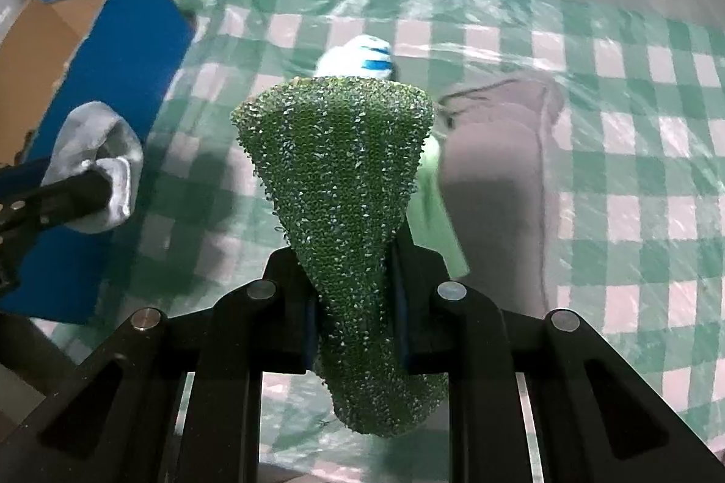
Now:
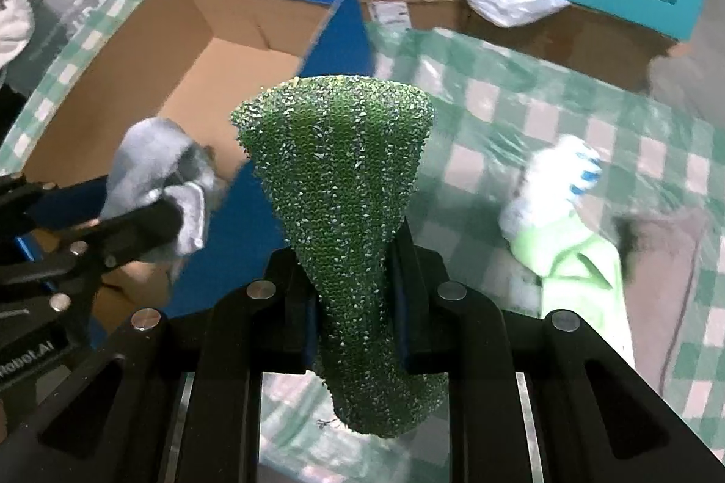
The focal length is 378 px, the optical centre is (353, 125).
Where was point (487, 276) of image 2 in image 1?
hidden
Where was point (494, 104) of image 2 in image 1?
[296, 31]
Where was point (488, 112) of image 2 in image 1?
[291, 39]
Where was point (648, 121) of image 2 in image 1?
[471, 8]
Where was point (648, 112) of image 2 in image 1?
[469, 0]
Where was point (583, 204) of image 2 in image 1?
hidden
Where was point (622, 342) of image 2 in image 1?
[445, 235]
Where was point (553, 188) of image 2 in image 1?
hidden
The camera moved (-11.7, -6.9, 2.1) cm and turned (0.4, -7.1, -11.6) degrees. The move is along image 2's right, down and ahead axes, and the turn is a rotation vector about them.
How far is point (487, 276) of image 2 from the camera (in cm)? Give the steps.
Match in image 1: hidden, so can't triangulate
Depth: about 25.6 cm
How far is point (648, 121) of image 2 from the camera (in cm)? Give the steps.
Match in image 1: (471, 8)
Lens distortion: too large to triangulate
Depth: about 27.3 cm
